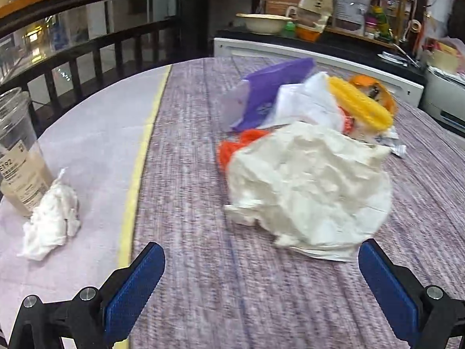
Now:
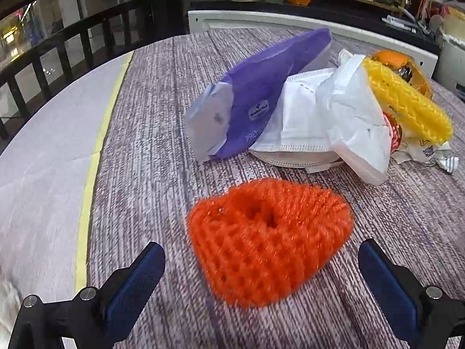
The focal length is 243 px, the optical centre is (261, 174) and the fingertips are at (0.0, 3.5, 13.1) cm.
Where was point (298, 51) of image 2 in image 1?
[292, 70]
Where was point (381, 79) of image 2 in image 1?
[341, 88]
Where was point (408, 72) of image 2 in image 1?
[375, 90]
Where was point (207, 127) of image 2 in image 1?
[234, 107]
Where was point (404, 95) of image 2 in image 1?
[354, 97]
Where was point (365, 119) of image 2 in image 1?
[322, 106]
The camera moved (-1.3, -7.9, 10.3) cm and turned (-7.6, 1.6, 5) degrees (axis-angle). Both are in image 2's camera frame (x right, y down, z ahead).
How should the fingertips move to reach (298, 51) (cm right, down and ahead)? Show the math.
Same point in image 1: (292, 70)
Lens distortion: too large to triangulate
Depth ~ 17.1 cm
Right of the camera ~ 2.9 cm
Down from the camera ~ -9.6 cm
Offset = (right, down, depth) - fingertips = (2.9, -9.6, 17.1) - (0.0, 3.5, 13.1) = (2.9, -13.1, 4.0) cm
Is that point where the fingertips would close? no
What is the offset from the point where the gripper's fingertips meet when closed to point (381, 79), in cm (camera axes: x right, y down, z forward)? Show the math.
Same point in image 1: (341, 88)
Lens distortion: too large to triangulate
Depth ~ 17.0 cm
Right of the camera ~ 9.7 cm
Down from the camera ~ -7.7 cm
Offset = (right, down, depth) - fingertips = (9.7, -7.7, 17.0) - (0.0, 3.5, 13.1) = (9.7, -11.2, 3.9) cm
Is that point where the fingertips would close? no
